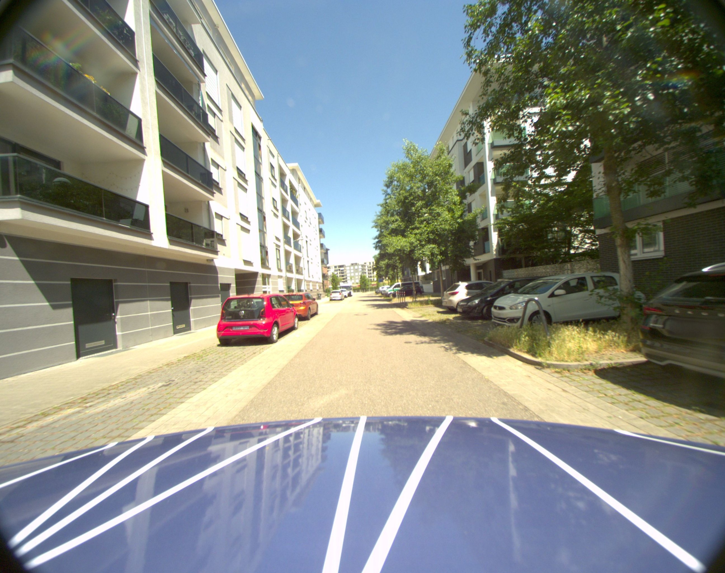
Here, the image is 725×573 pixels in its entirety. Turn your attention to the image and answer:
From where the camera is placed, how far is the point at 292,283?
2800 cm

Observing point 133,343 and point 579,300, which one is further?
point 133,343

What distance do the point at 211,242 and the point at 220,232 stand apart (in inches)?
40.0

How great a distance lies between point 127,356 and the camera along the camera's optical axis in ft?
24.4

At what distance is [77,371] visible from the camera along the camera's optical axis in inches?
238

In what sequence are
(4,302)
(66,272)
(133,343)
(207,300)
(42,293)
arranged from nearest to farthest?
1. (4,302)
2. (42,293)
3. (66,272)
4. (133,343)
5. (207,300)

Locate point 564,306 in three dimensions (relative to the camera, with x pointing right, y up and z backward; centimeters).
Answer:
(538, -46, -682)

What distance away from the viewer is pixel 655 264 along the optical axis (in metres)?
9.17

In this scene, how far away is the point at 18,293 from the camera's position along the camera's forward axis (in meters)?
5.52

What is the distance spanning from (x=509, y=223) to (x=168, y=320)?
764 inches

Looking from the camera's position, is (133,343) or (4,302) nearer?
(4,302)

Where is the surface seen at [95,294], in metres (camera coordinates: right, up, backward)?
(-7.60, -0.14, -7.20)

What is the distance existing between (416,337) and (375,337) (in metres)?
1.38

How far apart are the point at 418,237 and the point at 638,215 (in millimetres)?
10072

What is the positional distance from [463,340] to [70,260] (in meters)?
10.7

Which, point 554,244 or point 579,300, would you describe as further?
point 554,244

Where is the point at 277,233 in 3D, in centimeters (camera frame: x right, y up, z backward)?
(-794, 512, -2347)

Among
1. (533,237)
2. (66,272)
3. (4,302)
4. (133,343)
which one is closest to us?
(4,302)

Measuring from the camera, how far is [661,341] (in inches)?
123

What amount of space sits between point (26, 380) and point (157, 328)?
11.9 ft

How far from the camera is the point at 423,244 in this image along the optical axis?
53.0 feet

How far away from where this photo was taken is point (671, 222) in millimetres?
8583

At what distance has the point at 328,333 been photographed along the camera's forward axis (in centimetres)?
952
